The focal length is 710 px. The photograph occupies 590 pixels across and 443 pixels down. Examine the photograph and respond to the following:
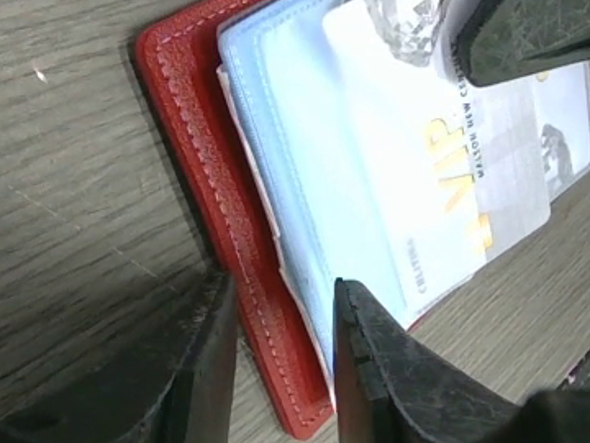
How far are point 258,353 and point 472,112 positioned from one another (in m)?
0.083

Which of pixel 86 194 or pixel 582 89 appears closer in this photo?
pixel 86 194

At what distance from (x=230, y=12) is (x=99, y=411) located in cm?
8.8

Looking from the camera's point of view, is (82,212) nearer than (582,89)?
Yes

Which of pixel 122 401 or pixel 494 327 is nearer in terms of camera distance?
pixel 122 401

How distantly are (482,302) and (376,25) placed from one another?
114mm

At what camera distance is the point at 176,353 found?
98 mm

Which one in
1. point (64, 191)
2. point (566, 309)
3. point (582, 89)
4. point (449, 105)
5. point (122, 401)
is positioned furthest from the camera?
point (566, 309)

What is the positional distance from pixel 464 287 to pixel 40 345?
0.140 metres

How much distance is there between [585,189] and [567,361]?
7.0 centimetres

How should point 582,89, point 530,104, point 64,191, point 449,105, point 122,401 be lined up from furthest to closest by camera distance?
point 582,89, point 530,104, point 449,105, point 64,191, point 122,401

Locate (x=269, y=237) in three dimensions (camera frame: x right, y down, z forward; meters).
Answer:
(-0.005, 0.003, 0.152)

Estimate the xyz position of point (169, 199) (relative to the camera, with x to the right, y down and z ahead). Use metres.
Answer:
(-0.025, -0.004, 0.140)

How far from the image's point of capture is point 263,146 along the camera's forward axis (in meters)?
0.142

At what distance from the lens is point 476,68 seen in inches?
6.48

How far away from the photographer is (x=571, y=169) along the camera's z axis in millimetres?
228

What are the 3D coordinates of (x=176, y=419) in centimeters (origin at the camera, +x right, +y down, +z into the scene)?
(-1.3, 2.2, 7.8)

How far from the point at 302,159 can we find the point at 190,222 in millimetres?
27

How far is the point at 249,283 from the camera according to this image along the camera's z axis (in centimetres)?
15.1

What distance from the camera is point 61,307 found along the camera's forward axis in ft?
0.417

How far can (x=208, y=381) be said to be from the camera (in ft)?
0.331

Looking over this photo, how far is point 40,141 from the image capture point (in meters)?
0.120

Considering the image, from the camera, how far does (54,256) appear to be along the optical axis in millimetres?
125
